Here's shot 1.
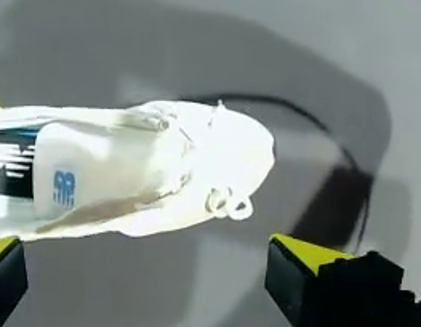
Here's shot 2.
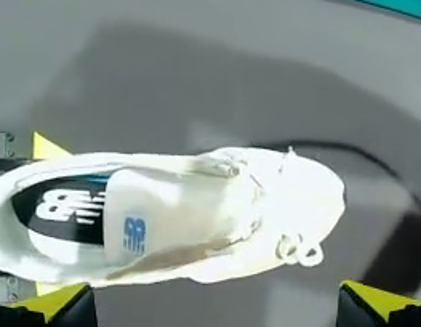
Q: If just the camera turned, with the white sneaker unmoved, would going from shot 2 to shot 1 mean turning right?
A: yes
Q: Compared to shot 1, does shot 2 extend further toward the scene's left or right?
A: left
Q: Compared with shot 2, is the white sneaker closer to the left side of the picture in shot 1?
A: yes
